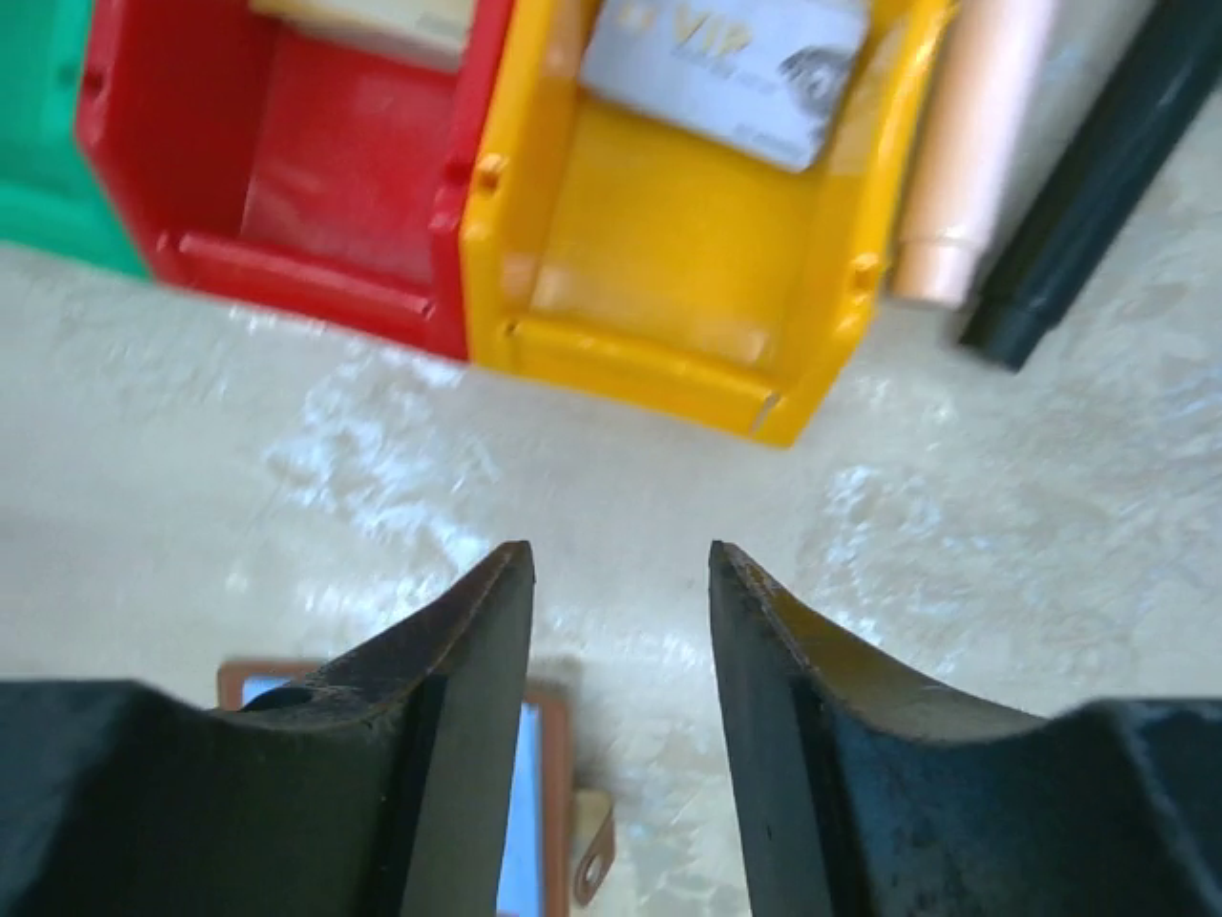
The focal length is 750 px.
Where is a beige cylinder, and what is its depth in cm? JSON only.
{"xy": [995, 52], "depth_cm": 25.4}
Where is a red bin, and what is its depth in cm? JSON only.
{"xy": [281, 170], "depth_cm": 29.4}
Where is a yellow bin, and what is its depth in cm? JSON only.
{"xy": [655, 268], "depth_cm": 29.2}
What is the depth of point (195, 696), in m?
0.327
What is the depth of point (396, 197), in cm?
29.3
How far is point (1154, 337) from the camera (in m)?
0.290
